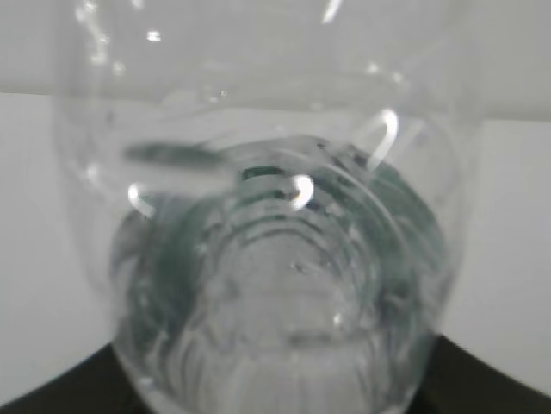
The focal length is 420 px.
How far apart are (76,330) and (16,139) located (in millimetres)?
230

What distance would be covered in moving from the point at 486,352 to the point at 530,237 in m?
0.091

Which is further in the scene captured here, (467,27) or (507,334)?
(467,27)

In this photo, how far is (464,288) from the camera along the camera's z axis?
21.8cm

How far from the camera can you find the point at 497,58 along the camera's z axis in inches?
14.48

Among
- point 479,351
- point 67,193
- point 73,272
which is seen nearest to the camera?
point 479,351

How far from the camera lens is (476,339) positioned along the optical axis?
19.4 centimetres

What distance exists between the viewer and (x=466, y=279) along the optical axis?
223 mm

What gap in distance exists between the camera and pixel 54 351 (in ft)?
0.637

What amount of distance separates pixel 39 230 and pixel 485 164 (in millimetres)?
306

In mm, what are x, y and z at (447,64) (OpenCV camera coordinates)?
(148, -111, 373)

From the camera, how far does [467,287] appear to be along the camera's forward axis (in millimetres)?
218

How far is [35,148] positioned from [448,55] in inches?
14.01

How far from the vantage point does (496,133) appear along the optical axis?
34.9cm

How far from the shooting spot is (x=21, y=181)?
308 millimetres

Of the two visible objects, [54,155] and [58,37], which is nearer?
[54,155]

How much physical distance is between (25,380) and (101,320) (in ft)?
0.125

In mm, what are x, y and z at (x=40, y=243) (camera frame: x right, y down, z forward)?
(-141, 31, 253)

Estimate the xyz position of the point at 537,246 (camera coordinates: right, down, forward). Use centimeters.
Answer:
(14.7, 3.1, 24.1)

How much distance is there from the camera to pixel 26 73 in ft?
1.440

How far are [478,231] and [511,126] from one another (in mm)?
153

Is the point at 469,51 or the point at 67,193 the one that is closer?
the point at 67,193

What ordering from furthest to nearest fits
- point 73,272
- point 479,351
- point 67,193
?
1. point 67,193
2. point 73,272
3. point 479,351
